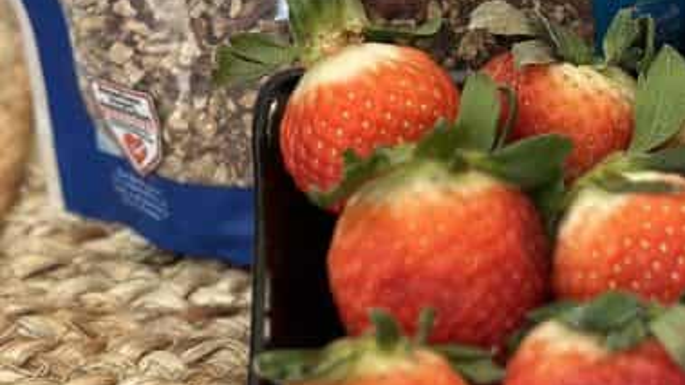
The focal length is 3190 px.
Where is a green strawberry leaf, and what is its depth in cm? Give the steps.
Position in the image: (344, 353)
Opposite edges: (259, 376), (483, 351)
Size in the image = √((483 - 259)² + (376 - 351)²) = 225 px
Physical size ≈ 3.7 cm
Distance from the camera = focal length × physical size / size in the image = 3190 × 3.7 / 225 = 52.5 cm
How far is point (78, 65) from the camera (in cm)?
63.4
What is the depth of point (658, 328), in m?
0.52
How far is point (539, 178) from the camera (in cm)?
55.3
